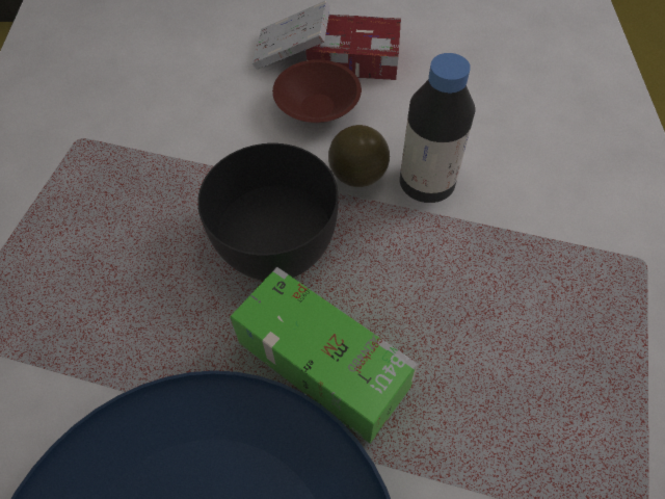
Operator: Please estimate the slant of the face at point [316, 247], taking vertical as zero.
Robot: 4°
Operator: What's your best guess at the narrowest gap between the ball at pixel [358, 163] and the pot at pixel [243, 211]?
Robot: 2 cm
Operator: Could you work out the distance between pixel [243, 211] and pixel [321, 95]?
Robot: 17 cm
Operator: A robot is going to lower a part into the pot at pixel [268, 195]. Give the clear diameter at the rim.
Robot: 11 cm
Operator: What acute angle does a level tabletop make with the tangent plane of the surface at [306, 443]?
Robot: 21°
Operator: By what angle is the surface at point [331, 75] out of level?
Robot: 44°
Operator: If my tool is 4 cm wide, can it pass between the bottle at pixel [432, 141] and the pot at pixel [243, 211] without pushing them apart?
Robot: yes
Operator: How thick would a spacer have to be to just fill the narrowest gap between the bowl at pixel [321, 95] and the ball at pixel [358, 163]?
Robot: 3 cm
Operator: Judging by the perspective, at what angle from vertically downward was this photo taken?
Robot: 32°
